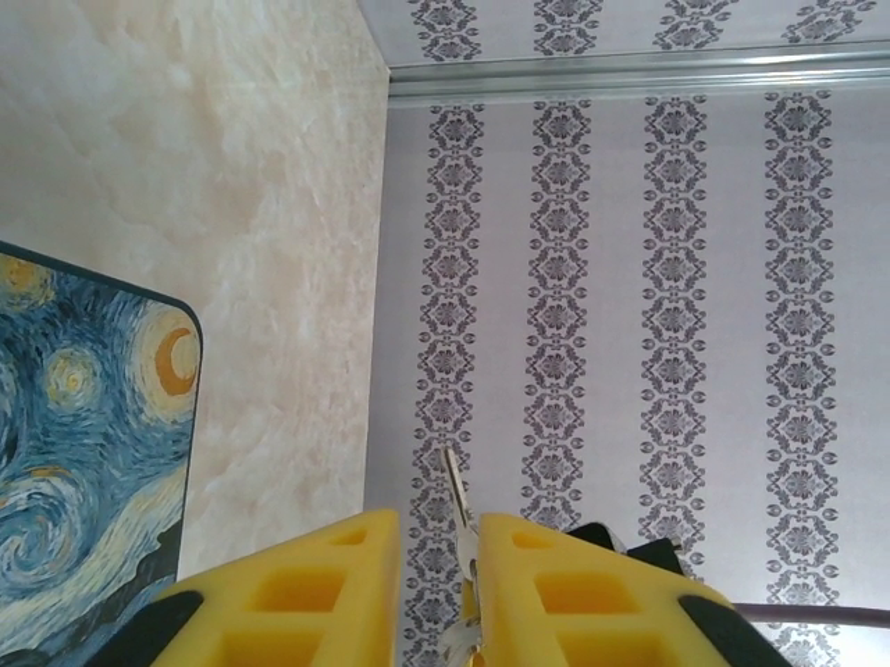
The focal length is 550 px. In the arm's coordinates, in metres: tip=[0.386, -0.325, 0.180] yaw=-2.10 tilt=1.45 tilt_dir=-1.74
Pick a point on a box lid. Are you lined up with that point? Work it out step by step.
Box lid: at (71, 459)
Where the gripper would land, going straight down: left of the picture
Error right in the picture: about 0.018 m
Error up in the picture: about 0.003 m
Picture right, in the arm's axes = (cos(yaw), sin(yaw)) = (cos(-2.10), sin(-2.10)) = (-0.505, -0.863)
Picture up, in the arm's axes = (-sin(yaw), cos(yaw)) = (0.863, -0.505)
Move = error right * picture right + error up * picture up = 0.018 * (-0.505, -0.863) + 0.003 * (0.863, -0.505) = (-0.007, -0.017) m
New position = tip + move = (0.386, -0.325) + (-0.007, -0.017) = (0.379, -0.342) m
Distance to move = sqrt((-0.007)^2 + (-0.017)^2) = 0.018 m
Lined up (within 0.02 m)? 0.018 < 0.02, so yes
